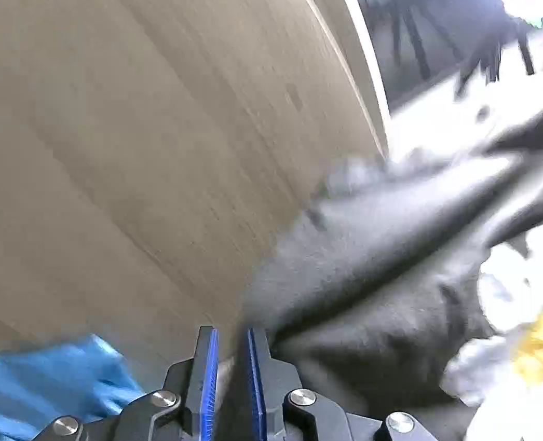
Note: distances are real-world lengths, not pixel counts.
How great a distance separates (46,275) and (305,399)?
19.9 cm

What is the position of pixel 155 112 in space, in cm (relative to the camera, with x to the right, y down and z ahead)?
(-7.0, -6.9, 18.1)

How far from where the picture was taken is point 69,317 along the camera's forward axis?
0.665ft

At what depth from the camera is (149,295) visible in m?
0.238

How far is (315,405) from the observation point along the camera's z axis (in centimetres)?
7.0

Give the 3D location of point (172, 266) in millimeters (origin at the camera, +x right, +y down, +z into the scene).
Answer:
(-77, 35, 238)

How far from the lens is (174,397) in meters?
0.071

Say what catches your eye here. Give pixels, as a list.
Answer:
- crumpled blue cloth [27,392]
- desk [79,134]

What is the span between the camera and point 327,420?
6.4 centimetres

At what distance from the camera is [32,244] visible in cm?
16.7

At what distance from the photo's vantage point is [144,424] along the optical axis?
5.8cm

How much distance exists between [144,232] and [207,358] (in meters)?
0.141

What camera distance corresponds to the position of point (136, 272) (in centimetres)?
22.2
